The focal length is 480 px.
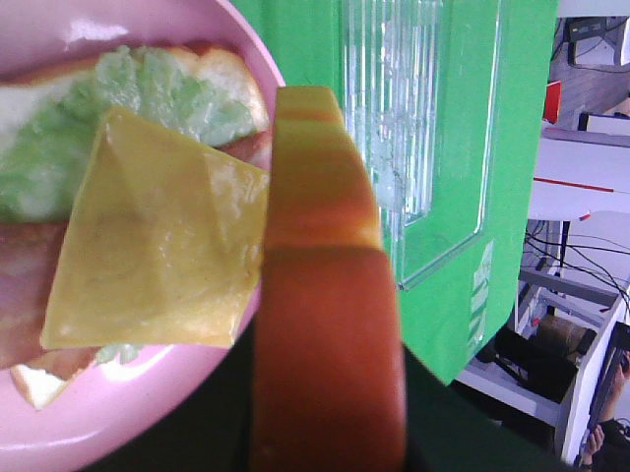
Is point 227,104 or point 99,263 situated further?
point 227,104

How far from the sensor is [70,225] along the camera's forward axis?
161mm

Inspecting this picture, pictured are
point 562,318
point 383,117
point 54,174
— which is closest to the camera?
point 54,174

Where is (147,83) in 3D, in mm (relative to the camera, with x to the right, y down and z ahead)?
(-60, -47, 176)

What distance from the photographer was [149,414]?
0.735 feet

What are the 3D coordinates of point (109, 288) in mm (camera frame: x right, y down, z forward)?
(-73, 27, 175)

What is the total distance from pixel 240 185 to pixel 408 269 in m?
0.17

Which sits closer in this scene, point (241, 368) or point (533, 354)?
point (241, 368)

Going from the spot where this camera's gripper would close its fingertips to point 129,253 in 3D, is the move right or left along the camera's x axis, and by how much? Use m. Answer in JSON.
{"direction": "left", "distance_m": 0.067}

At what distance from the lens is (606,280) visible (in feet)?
9.38

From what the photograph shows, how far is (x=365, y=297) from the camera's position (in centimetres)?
6.3

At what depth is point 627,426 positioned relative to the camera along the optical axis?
1527 mm

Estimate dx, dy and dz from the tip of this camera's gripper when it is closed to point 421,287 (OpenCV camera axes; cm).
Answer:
(10.3, 3.8, 34.0)

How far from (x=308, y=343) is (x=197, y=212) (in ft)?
0.47

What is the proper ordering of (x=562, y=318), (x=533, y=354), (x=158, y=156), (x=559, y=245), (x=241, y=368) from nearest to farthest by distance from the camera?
1. (x=241, y=368)
2. (x=158, y=156)
3. (x=533, y=354)
4. (x=562, y=318)
5. (x=559, y=245)

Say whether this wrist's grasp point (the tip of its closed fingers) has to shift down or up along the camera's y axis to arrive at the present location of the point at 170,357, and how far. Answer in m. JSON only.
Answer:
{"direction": "down", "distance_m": 0.038}

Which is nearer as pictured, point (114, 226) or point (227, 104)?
point (114, 226)

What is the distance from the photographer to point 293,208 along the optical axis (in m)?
0.07

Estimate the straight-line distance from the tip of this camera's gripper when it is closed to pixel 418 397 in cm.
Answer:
4.7

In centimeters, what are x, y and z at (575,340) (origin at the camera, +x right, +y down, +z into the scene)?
(113.3, 54.6, 212.0)

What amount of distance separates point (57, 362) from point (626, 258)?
344.6cm

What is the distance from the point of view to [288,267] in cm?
6.5

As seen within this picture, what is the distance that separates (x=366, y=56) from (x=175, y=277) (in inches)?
7.84

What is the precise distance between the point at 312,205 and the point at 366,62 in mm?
266

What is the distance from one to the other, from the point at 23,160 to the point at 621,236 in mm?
3455

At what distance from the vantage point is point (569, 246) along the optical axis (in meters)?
3.04

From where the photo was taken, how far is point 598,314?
2169 mm
